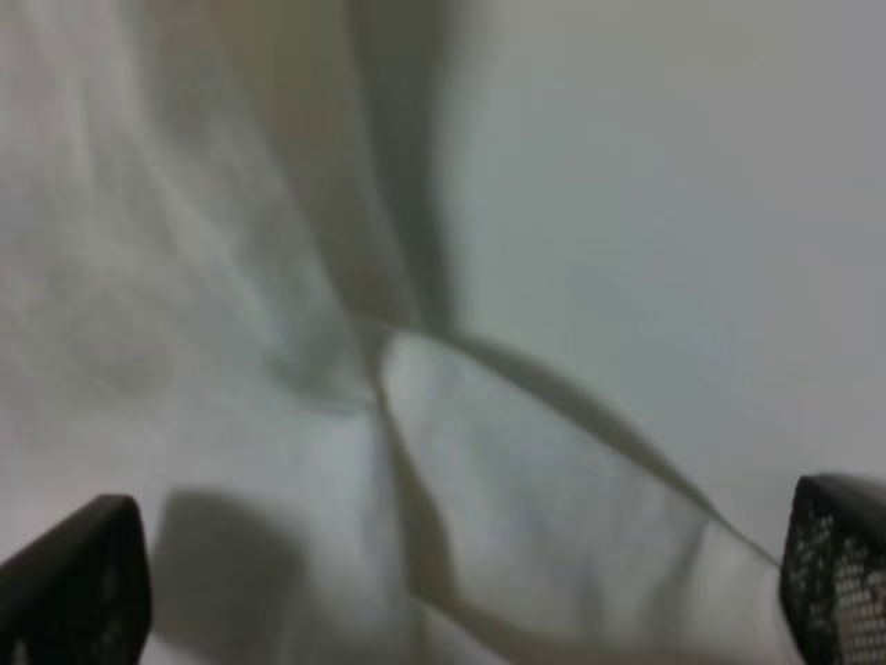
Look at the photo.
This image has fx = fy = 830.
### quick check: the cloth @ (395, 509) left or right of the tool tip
left

